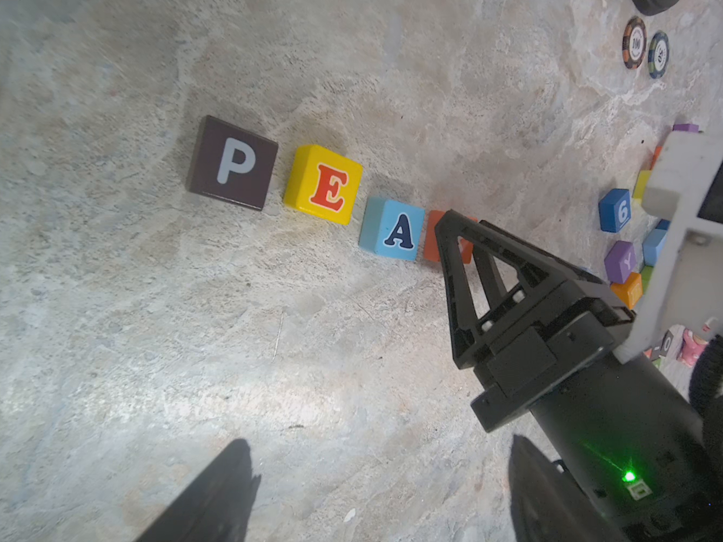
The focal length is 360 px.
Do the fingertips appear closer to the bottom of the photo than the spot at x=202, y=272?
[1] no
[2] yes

[2] yes

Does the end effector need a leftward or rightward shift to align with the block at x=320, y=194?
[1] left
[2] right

[1] left

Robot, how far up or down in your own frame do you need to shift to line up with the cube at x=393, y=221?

10 mm up.

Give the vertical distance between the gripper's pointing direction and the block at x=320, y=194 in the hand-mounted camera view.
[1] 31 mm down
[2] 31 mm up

[2] 31 mm up

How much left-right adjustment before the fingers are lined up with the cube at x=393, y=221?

5 mm right.

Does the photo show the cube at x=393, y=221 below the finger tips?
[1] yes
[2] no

[2] no

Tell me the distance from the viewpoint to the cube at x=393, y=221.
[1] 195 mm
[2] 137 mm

[1] 195 mm

